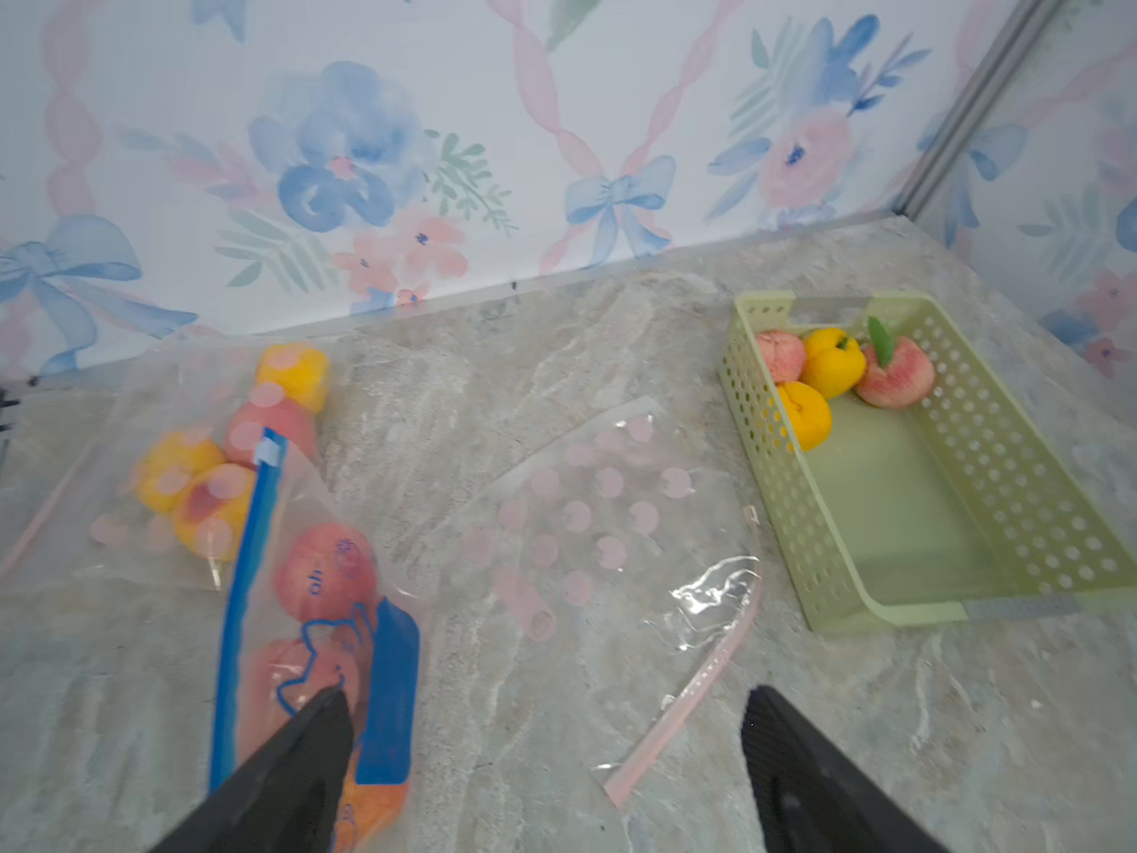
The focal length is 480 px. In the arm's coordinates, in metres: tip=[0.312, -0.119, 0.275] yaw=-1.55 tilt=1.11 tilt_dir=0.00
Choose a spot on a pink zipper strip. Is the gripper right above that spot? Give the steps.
Pink zipper strip: at (683, 701)
Where the gripper would land: (529, 782)
Gap right in the image ≈ 0.107 m
Gap up in the image ≈ 0.045 m
Image right, in the arm's axes = (cos(yaw), sin(yaw)) = (cos(-1.55), sin(-1.55)) = (0.021, -1.000)
Image up, in the arm's axes = (-sin(yaw), cos(yaw)) = (1.000, 0.021)
Move = gap right × image right + gap up × image up = 0.107 × (0.021, -1.000) + 0.045 × (1.000, 0.021) = (0.047, -0.106) m
New position = tip + move = (0.312, -0.119) + (0.047, -0.106) = (0.359, -0.225) m
Distance to move = √(0.047² + (-0.106)²) = 0.116 m
Lined up (within 0.02 m)? 0.116 ≥ 0.02, so no
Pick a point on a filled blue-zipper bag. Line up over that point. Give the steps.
Filled blue-zipper bag: at (320, 569)
Where the gripper would land: (529, 782)
Gap right in the image ≈ -0.119 m
Gap up in the image ≈ 0.086 m
Image right, in the arm's axes = (cos(yaw), sin(yaw)) = (cos(-1.55), sin(-1.55)) = (0.021, -1.000)
Image up, in the arm's axes = (-sin(yaw), cos(yaw)) = (1.000, 0.021)
Move = gap right × image right + gap up × image up = -0.119 × (0.021, -1.000) + 0.086 × (1.000, 0.021) = (0.084, 0.121) m
New position = tip + move = (0.312, -0.119) + (0.084, 0.121) = (0.396, 0.002) m
Distance to move = √(0.084² + 0.121²) = 0.147 m
Lined up before the move (within 0.02 m)? 0.147 ≥ 0.02, so no
